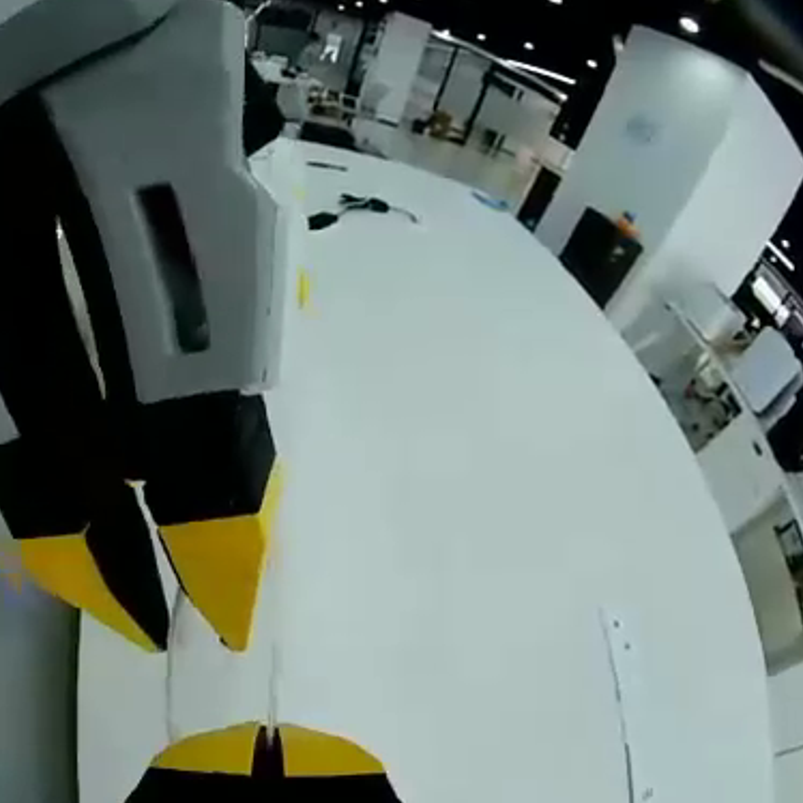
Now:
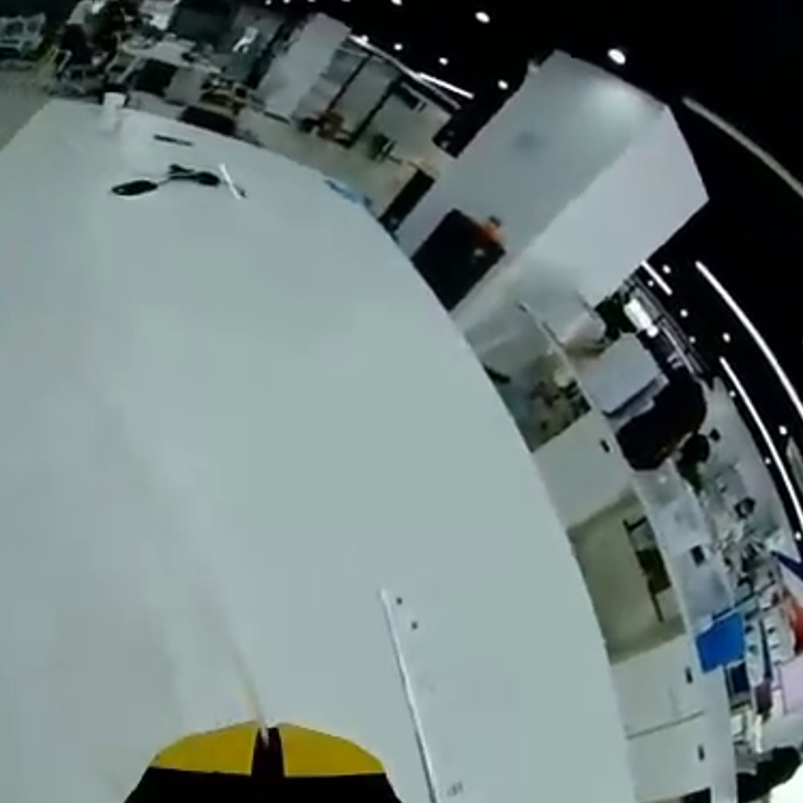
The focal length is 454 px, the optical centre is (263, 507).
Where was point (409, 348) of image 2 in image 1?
[593, 371]
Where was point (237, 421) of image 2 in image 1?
[480, 461]
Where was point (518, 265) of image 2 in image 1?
[657, 261]
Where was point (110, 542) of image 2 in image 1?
[397, 584]
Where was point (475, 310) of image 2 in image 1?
[624, 312]
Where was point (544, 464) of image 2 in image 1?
[708, 470]
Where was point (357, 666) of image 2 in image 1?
[587, 685]
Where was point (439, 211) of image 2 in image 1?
[573, 210]
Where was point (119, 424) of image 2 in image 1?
[384, 469]
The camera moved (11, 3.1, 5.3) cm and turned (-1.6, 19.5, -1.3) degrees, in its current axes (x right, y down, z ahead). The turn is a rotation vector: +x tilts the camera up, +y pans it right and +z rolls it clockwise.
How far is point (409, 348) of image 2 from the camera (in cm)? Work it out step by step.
Same point in image 1: (593, 371)
Lens distortion: too large to triangulate
Depth by eye ≈ 84.0 cm
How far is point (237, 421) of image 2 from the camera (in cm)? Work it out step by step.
Same point in image 1: (480, 461)
Lens distortion: too large to triangulate
Depth by eye ≈ 51.1 cm
